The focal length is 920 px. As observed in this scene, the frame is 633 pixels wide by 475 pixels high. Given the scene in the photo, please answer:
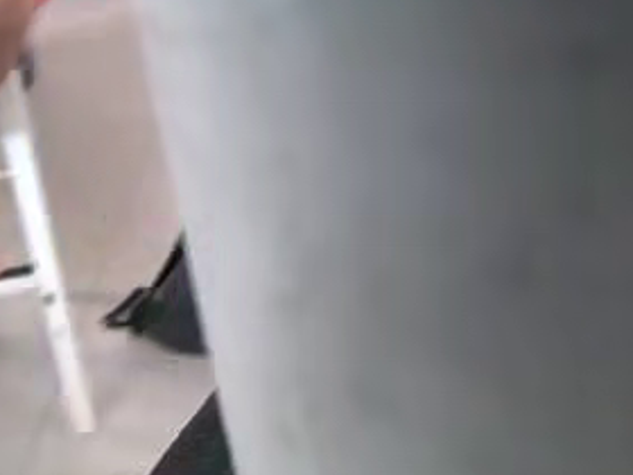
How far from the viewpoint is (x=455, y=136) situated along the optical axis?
47mm

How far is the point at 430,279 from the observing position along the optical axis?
51 mm

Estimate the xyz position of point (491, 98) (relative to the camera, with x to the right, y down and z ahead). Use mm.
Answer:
(9, -7, 46)

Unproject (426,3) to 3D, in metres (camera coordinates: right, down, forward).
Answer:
(0.006, -0.012, 0.045)

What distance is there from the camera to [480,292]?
0.166 feet

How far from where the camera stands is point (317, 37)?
0.159 feet

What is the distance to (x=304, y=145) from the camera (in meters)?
0.052

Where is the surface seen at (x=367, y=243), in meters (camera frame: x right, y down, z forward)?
(0.003, 0.000, 0.052)

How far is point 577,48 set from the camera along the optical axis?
43 mm

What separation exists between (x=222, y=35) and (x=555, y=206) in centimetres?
2.1

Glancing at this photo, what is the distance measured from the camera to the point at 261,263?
0.190 feet

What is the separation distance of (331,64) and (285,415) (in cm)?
2.5

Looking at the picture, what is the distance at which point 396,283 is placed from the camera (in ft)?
0.172

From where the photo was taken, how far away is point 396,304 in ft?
0.174

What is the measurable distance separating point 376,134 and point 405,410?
1.8 centimetres
